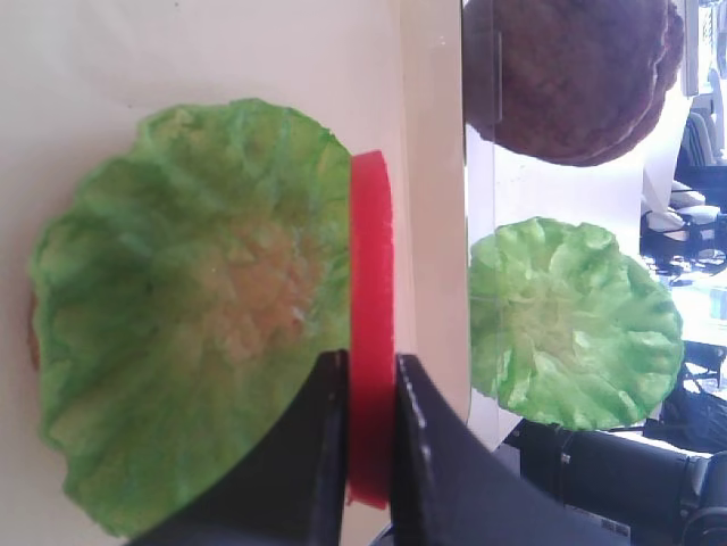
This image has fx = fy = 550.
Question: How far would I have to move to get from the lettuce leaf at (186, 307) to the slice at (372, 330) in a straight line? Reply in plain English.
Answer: ~6.5 centimetres

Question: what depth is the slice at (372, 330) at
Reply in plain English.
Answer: I'd say 9.9 centimetres.

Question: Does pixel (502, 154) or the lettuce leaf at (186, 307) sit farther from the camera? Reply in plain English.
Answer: Pixel (502, 154), by depth.

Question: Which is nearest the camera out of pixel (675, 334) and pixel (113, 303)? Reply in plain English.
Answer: That would be pixel (113, 303).

